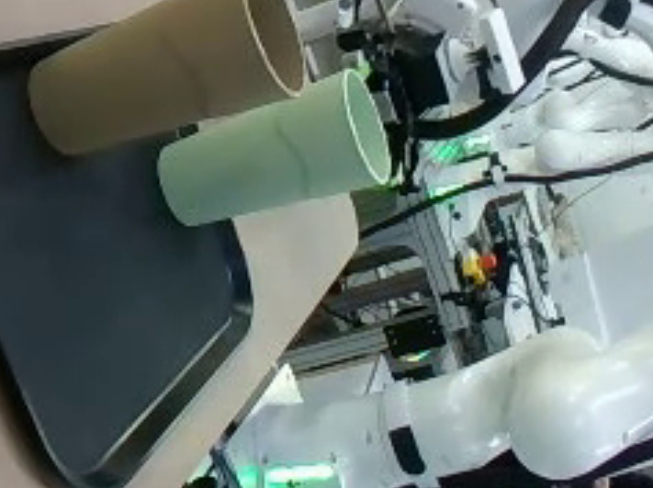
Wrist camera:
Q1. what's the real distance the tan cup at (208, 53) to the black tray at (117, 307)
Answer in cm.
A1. 18.8cm.

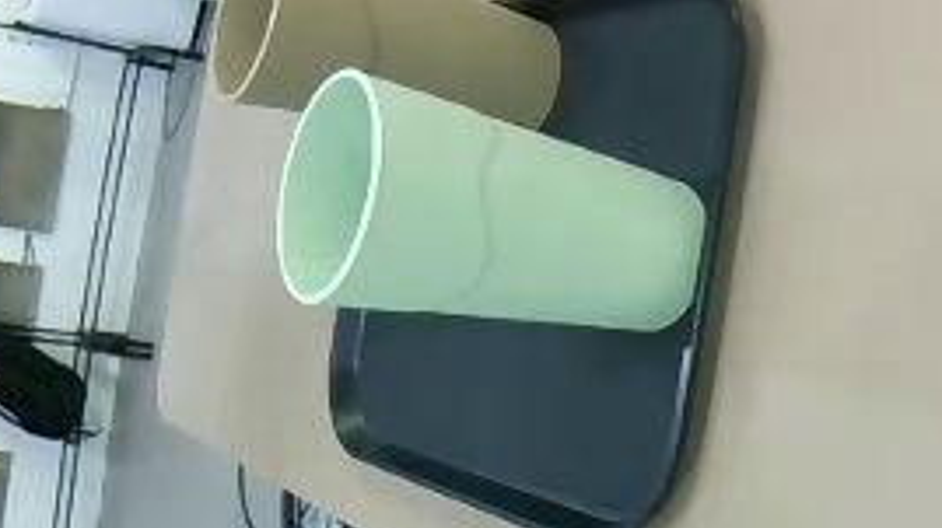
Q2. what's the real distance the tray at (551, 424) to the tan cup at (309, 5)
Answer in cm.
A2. 22.4cm.

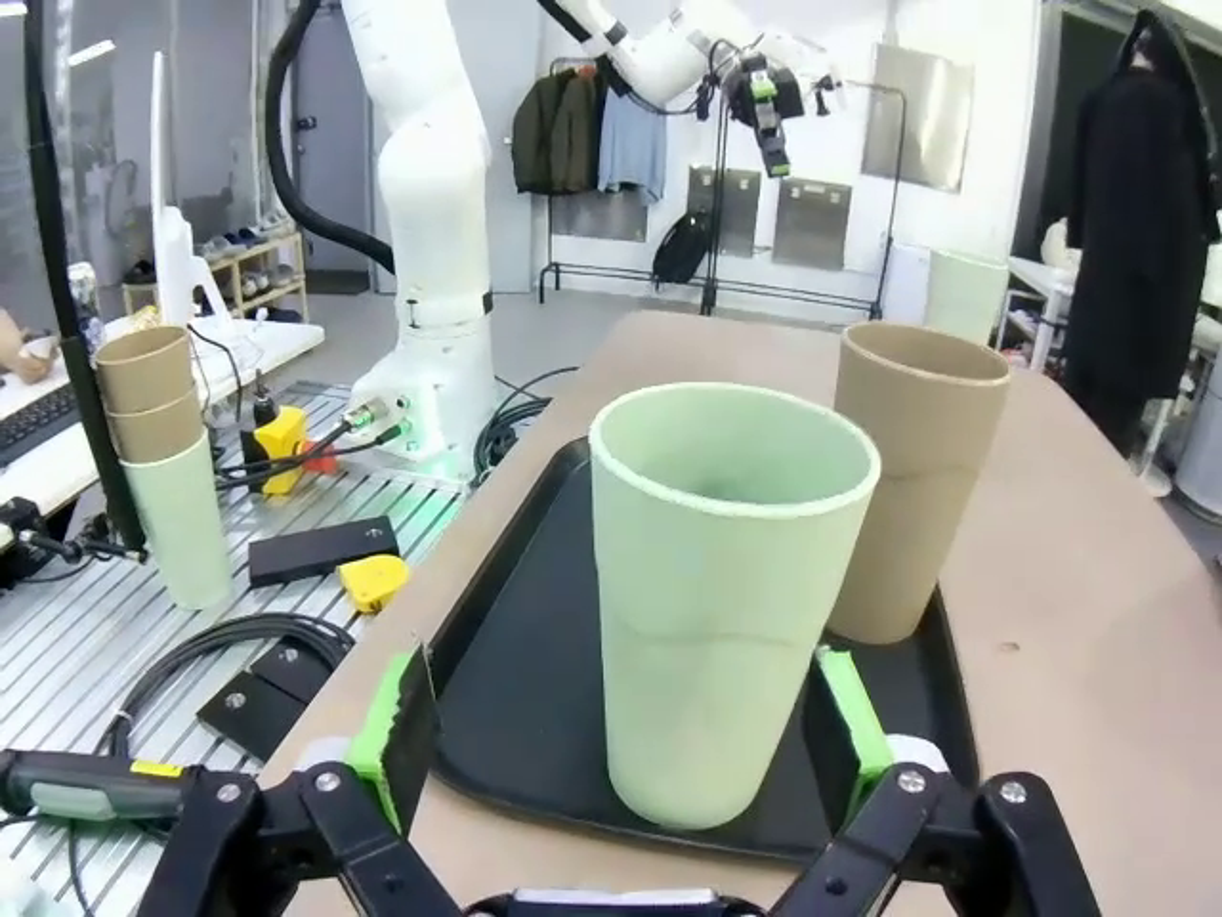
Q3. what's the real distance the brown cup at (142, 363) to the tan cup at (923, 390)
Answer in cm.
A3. 52.1cm.

